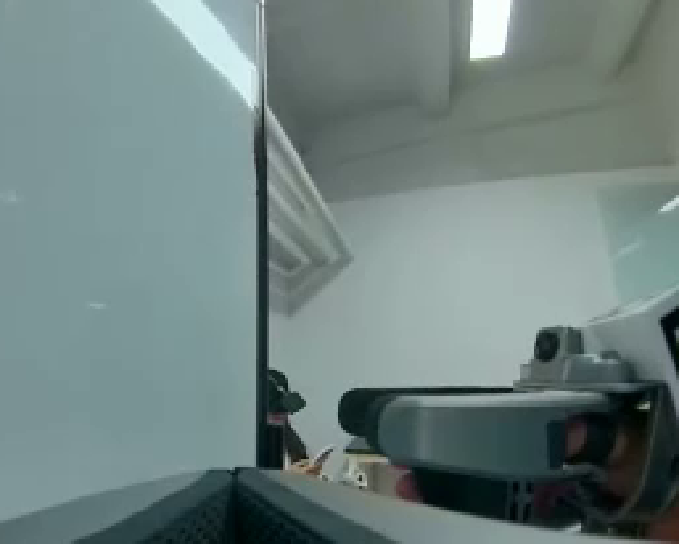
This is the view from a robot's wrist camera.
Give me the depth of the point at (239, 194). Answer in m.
~0.386 metres
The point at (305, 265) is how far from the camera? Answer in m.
~3.312 metres
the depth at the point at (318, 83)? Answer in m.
~3.036 metres
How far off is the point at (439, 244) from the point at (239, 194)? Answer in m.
~2.890 metres
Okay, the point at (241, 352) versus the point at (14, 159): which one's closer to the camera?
the point at (14, 159)
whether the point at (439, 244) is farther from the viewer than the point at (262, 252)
yes
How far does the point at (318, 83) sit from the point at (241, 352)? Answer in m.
~3.107 metres
